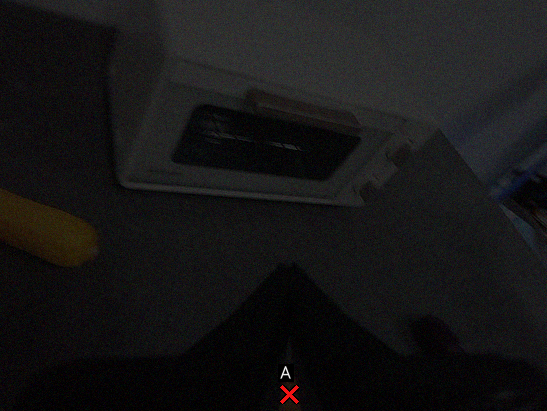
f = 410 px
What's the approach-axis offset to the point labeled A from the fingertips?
7.5 inches

